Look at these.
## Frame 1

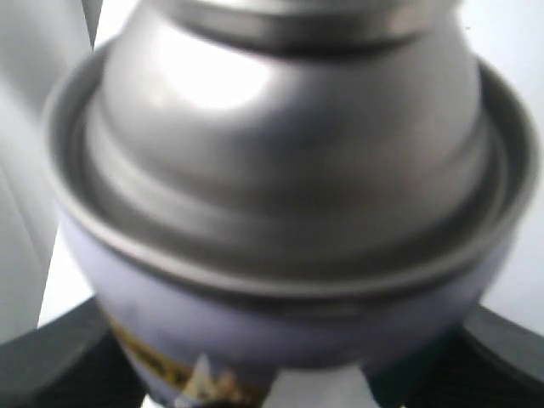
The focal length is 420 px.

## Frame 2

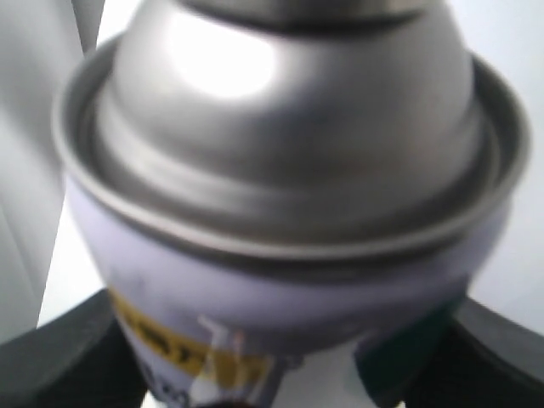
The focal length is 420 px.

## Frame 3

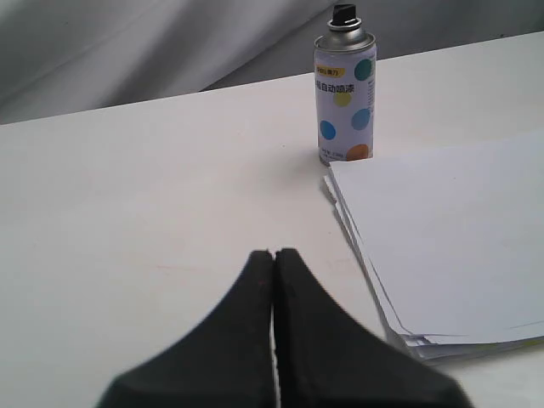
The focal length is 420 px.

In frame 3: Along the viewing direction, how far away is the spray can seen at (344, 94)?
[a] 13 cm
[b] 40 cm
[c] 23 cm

b

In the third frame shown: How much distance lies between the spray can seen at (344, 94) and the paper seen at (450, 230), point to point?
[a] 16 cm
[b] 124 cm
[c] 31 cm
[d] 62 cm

a

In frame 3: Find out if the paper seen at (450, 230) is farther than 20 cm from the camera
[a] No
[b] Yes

b

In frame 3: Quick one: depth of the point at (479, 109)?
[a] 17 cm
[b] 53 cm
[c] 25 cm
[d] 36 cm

b

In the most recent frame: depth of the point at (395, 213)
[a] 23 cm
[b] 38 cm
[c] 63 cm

b

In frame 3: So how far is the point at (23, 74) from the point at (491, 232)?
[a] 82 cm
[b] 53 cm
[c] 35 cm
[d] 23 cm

a

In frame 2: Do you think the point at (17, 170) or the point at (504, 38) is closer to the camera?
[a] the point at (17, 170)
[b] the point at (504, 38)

b

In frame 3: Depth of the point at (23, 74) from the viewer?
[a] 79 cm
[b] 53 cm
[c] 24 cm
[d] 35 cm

a

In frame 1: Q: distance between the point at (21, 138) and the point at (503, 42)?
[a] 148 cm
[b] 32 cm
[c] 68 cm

c

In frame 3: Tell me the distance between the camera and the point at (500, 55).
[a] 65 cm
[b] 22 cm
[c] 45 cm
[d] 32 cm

a

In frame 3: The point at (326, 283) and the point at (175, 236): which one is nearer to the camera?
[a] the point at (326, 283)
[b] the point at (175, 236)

a

